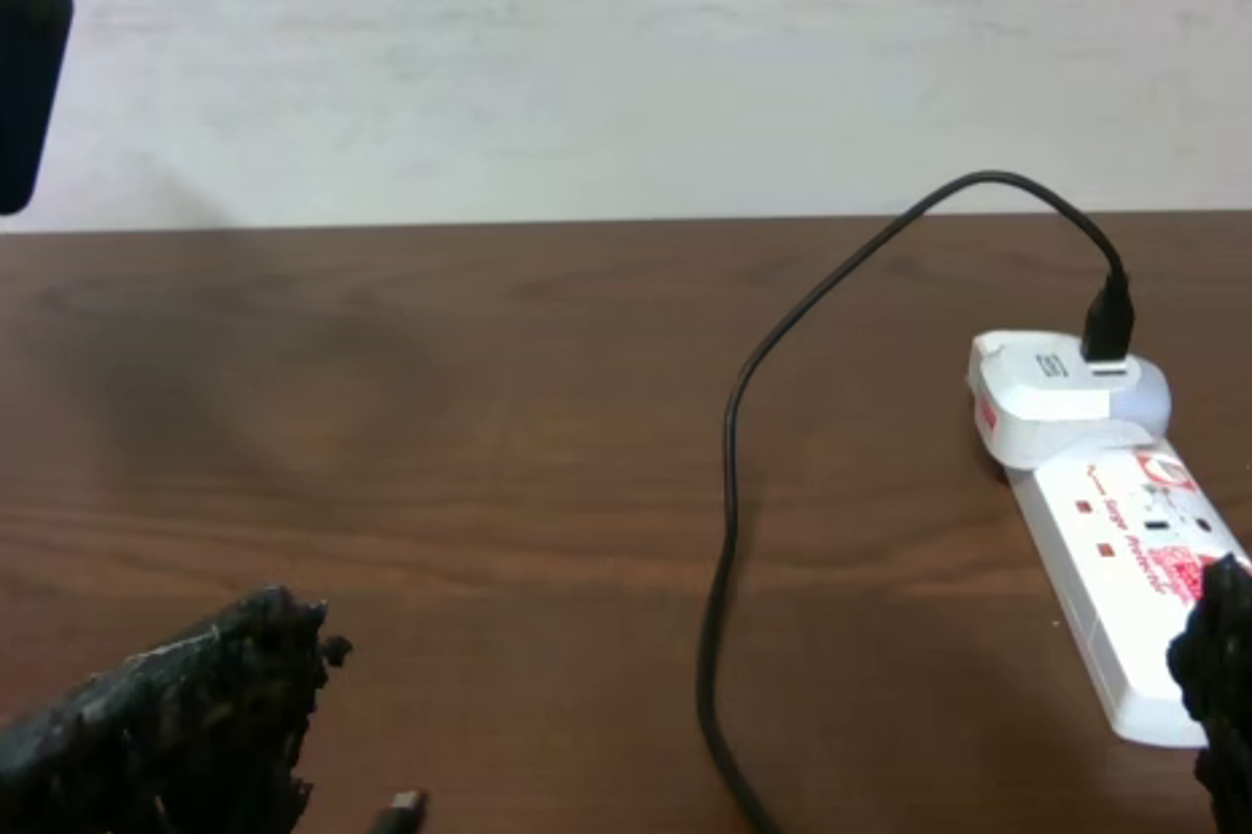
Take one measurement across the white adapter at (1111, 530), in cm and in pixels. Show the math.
Real size: about 6.3 cm
Endpoints: (1046, 560), (1201, 491)
Size in pixels = sqrt((1201 - 1046)^2 + (560 - 491)^2) = 170 px
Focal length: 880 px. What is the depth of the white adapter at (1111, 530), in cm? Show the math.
Distance = focal length * real size / size in pixels = 880 * 6.3 / 170 = 32.6 cm
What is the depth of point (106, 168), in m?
0.60
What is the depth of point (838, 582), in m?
0.32
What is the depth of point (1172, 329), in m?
0.47
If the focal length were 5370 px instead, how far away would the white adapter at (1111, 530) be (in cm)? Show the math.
Distance = focal length * real size / size in pixels = 5370 * 6.3 / 170 = 199.0 cm
